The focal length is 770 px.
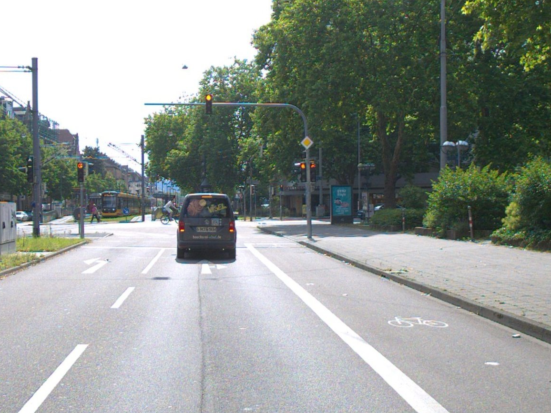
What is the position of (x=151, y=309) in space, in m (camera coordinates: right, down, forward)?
(-1.83, 1.46, 11.28)

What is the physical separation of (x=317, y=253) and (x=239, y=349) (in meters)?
16.9

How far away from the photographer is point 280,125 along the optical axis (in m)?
54.5

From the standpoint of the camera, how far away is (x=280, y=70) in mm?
49039

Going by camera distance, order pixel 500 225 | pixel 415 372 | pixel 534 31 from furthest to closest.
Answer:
pixel 500 225 > pixel 534 31 > pixel 415 372

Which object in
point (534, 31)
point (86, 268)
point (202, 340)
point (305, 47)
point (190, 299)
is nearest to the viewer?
point (202, 340)

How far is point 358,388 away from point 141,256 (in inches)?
671

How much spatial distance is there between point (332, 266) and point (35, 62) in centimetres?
1893

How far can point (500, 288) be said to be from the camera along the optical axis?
43.2ft

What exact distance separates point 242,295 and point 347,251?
10.8 m

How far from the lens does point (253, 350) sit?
8.24 m

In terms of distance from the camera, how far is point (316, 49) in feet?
151

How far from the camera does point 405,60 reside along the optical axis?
1822 inches

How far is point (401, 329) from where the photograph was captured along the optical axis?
32.6 feet

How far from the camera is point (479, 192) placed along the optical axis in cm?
2792

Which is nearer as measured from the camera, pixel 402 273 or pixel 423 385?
pixel 423 385

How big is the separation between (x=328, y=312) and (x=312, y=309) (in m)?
0.36

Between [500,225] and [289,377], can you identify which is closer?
[289,377]

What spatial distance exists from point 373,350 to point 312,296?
4.86 metres

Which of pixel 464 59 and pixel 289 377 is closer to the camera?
pixel 289 377

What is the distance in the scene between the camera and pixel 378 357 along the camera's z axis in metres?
8.01

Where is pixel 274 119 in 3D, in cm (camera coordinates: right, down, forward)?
(-7, -577, 5363)

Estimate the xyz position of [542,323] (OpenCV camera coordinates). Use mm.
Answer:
(3252, 1363, 9642)
